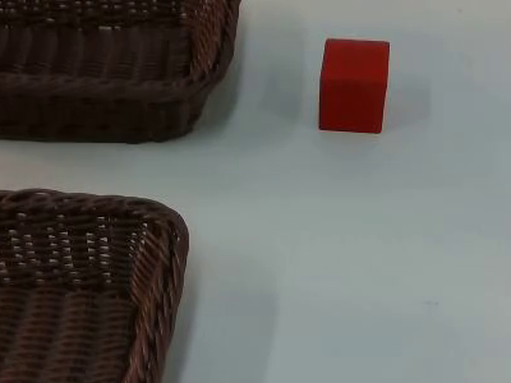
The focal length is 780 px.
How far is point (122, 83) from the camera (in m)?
0.531
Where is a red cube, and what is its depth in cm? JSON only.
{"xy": [354, 83], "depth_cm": 56.3}
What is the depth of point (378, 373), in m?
0.457
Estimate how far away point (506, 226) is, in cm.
53.0
